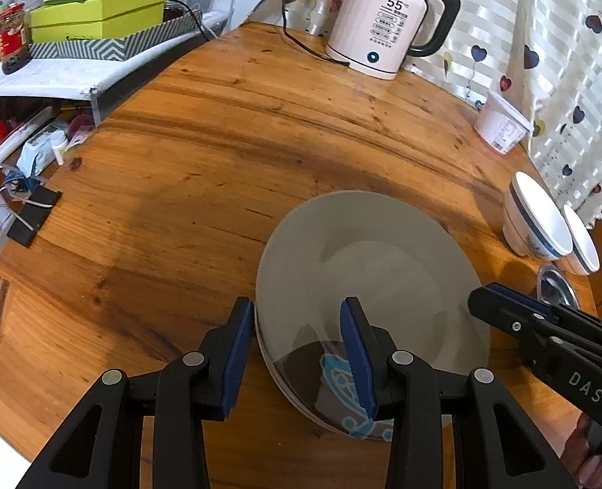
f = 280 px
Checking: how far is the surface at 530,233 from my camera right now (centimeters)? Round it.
21 cm
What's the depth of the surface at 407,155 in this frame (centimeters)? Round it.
29 cm
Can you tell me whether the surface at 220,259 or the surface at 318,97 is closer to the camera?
The surface at 220,259
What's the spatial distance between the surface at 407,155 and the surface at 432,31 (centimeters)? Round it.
41 cm
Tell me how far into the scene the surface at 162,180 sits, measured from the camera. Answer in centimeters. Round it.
18 cm
